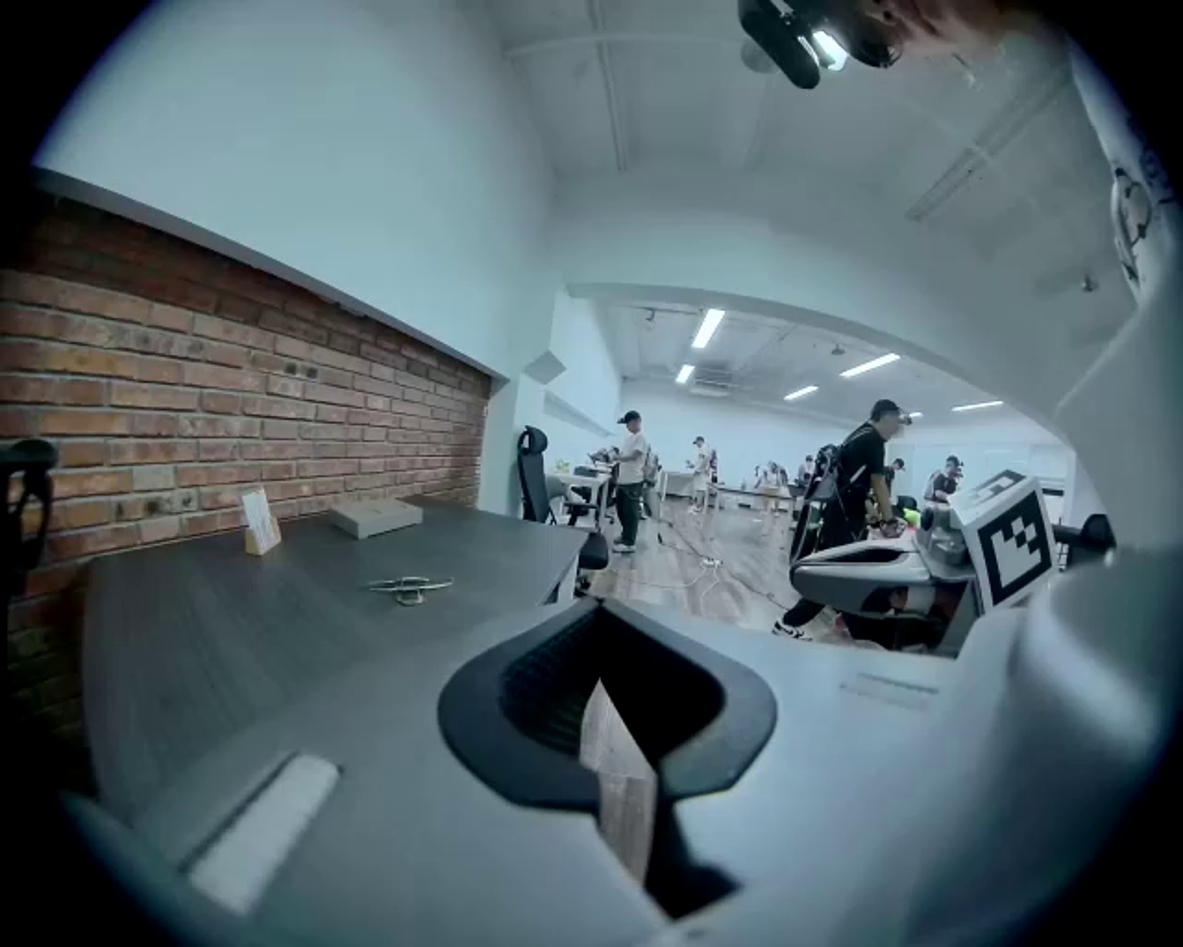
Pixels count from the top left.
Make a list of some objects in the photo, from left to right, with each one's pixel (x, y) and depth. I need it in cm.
1. white cardboard box: [357, 518]; 62.0 cm
2. metal wire object: [407, 590]; 45.1 cm
3. black office chair: [594, 555]; 152.7 cm

